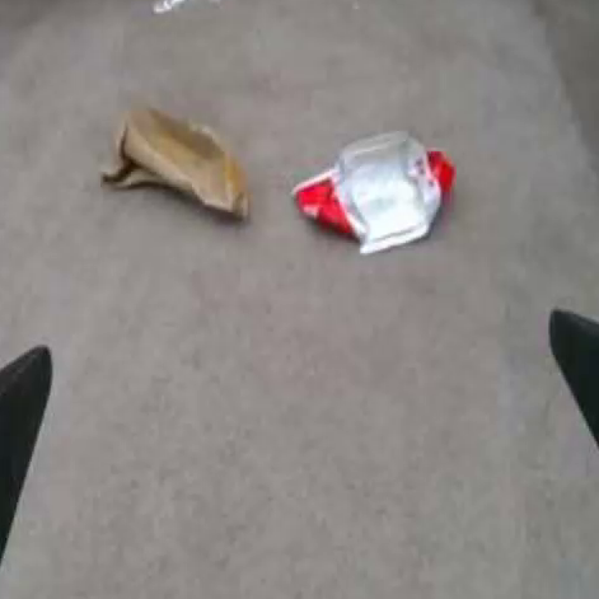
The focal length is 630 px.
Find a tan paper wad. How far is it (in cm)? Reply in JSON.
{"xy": [178, 163], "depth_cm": 65.5}
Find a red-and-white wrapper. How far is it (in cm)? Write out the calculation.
Position in the image: (382, 190)
Opposite edges: (336, 161), (434, 224)
Span in pixels = √((434 − 336)² + (224 − 161)²) = 117 px
Actual span ≈ 10.3 cm
Distance = focal length × actual span ÷ span in pixels = 630 × 10.3 ÷ 117 = 55.5 cm
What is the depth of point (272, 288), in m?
0.573
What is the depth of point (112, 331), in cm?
55.9
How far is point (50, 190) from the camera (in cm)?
72.0
